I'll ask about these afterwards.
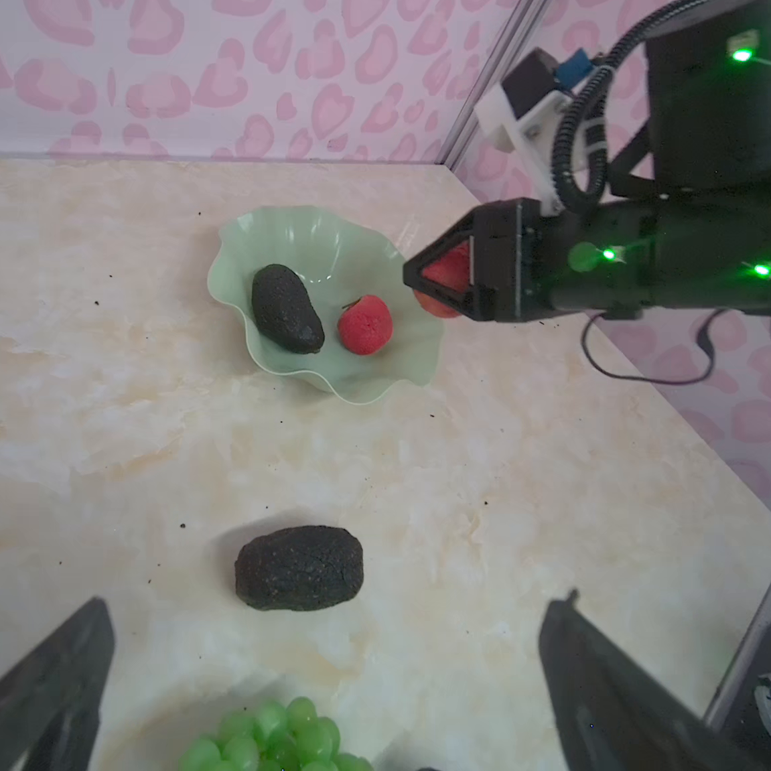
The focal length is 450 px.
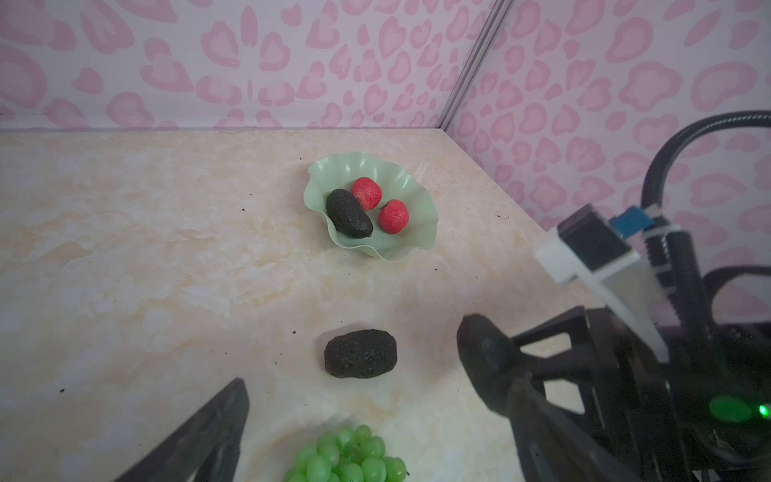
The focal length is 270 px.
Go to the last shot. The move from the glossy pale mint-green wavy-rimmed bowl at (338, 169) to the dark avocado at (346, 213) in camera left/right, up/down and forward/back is 20 mm right, 77 mm down and 56 mm back.
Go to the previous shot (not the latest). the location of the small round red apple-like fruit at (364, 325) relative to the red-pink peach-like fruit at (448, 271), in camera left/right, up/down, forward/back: 48 mm left, 25 mm down and 118 mm forward
